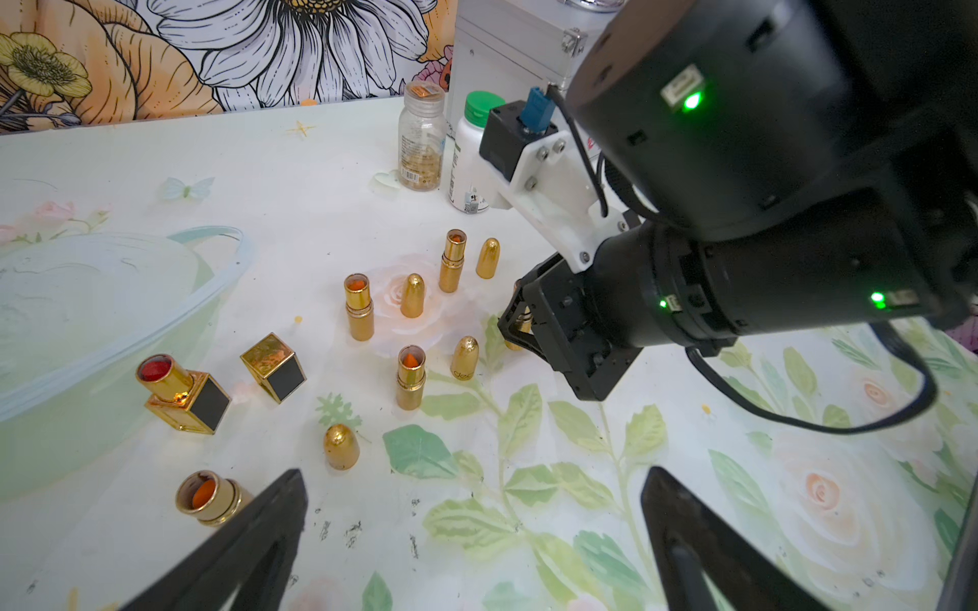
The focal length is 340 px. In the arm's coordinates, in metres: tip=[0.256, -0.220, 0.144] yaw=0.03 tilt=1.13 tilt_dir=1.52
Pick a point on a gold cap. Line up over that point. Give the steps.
Gold cap: at (341, 444)
Going straight down, the gripper lands at: (437, 538)
Offset right in the image ≈ -0.061 m
Offset up in the image ≈ 0.039 m
Image right, in the arm's axes = (cos(yaw), sin(yaw)) = (cos(0.03), sin(0.03)) = (1.000, 0.030)
Image up, in the arm's axes = (-sin(yaw), cos(yaw)) = (-0.030, 1.000)
Move = offset right * image right + offset up * image up = -0.061 * (1.000, 0.030) + 0.039 * (-0.030, 1.000) = (-0.062, 0.037) m
Target = tip + move = (0.256, -0.220) + (-0.062, 0.037) = (0.194, -0.183) m
Length of the move = sqrt((-0.062)^2 + 0.037^2) = 0.072 m
Already lined up (within 0.02 m)? 0.072 >= 0.02, so no
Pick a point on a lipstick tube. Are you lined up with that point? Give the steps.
Lipstick tube: at (358, 285)
Going straight down, the gripper lands at: (437, 538)
Offset right in the image ≈ -0.068 m
Offset up in the image ≈ 0.133 m
Image right, in the arm's axes = (cos(yaw), sin(yaw)) = (cos(0.03), sin(0.03)) = (1.000, 0.030)
Image up, in the arm's axes = (-sin(yaw), cos(yaw)) = (-0.030, 1.000)
Move = offset right * image right + offset up * image up = -0.068 * (1.000, 0.030) + 0.133 * (-0.030, 1.000) = (-0.072, 0.131) m
Target = tip + move = (0.256, -0.220) + (-0.072, 0.131) = (0.184, -0.089) m
Length of the move = sqrt((-0.072)^2 + 0.131^2) = 0.149 m
Lined up (within 0.02 m)? 0.149 >= 0.02, so no
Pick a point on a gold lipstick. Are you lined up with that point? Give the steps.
Gold lipstick: at (188, 401)
Going straight down, the gripper lands at: (437, 538)
Offset right in the image ≈ -0.146 m
Offset up in the image ≈ 0.055 m
Image right, in the arm's axes = (cos(yaw), sin(yaw)) = (cos(0.03), sin(0.03)) = (1.000, 0.030)
Image up, in the arm's axes = (-sin(yaw), cos(yaw)) = (-0.030, 1.000)
Move = offset right * image right + offset up * image up = -0.146 * (1.000, 0.030) + 0.055 * (-0.030, 1.000) = (-0.148, 0.051) m
Target = tip + move = (0.256, -0.220) + (-0.148, 0.051) = (0.108, -0.169) m
Length of the move = sqrt((-0.148)^2 + 0.051^2) = 0.157 m
Lined up (within 0.02 m)? 0.157 >= 0.02, so no
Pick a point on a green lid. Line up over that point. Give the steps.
Green lid: at (477, 115)
Going straight down, the gripper lands at: (437, 538)
Offset right in the image ≈ 0.008 m
Offset up in the image ≈ 0.300 m
Image right, in the arm's axes = (cos(yaw), sin(yaw)) = (cos(0.03), sin(0.03)) = (1.000, 0.030)
Image up, in the arm's axes = (-sin(yaw), cos(yaw)) = (-0.030, 1.000)
Move = offset right * image right + offset up * image up = 0.008 * (1.000, 0.030) + 0.300 * (-0.030, 1.000) = (-0.001, 0.300) m
Target = tip + move = (0.256, -0.220) + (-0.001, 0.300) = (0.255, 0.080) m
Length of the move = sqrt((-0.001)^2 + 0.300^2) = 0.300 m
Already lined up (within 0.02 m)? 0.300 >= 0.02, so no
